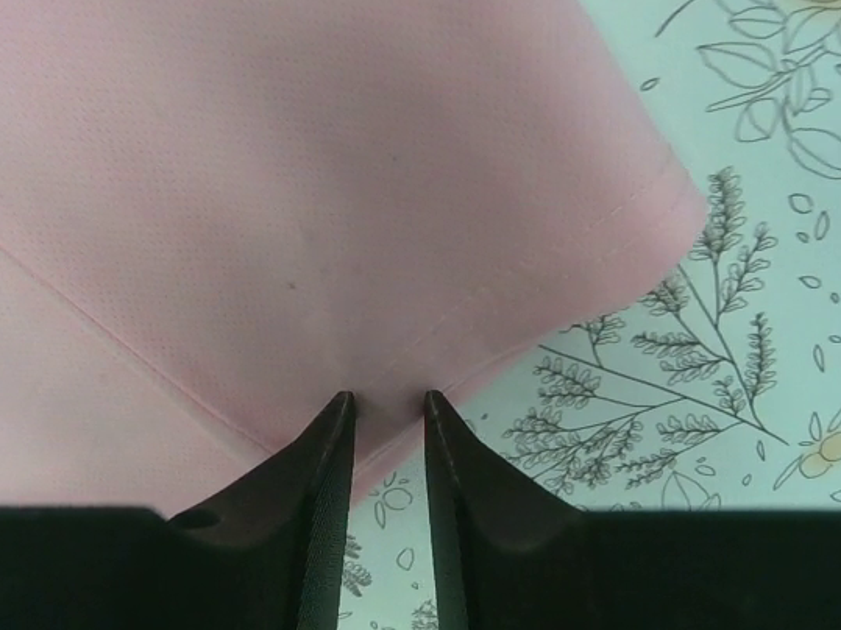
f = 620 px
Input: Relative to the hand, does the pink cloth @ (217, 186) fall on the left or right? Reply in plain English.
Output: For alignment with the pink cloth @ (217, 186), the direction of travel is left.
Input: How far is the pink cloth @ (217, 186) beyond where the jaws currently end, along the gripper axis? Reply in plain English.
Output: To be level with the pink cloth @ (217, 186), the gripper must still advance 21mm.
